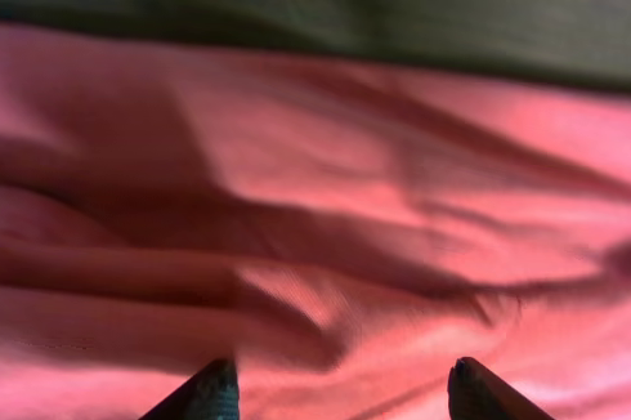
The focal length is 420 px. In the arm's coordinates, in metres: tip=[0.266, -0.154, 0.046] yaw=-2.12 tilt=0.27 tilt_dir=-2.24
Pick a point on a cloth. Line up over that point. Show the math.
Cloth: pixel (343, 223)
Going straight down, the gripper lands at: (314, 300)
Offset right in the image: about 0.013 m
Offset up in the image: about 0.015 m
Image right, in the arm's axes = (cos(yaw), sin(yaw)) = (cos(-2.12), sin(-2.12)) = (-0.522, -0.853)
Image up, in the arm's axes = (-sin(yaw), cos(yaw)) = (0.853, -0.522)
Move = offset right * image right + offset up * image up = 0.013 * (-0.522, -0.853) + 0.015 * (0.853, -0.522) = (0.006, -0.019) m
Target = tip + move = (0.266, -0.154) + (0.006, -0.019) = (0.272, -0.173) m
Distance to move = sqrt(0.006^2 + (-0.019)^2) = 0.01992 m
Lined up before moving (within 0.02 m)? 0.01992 < 0.02, so yes
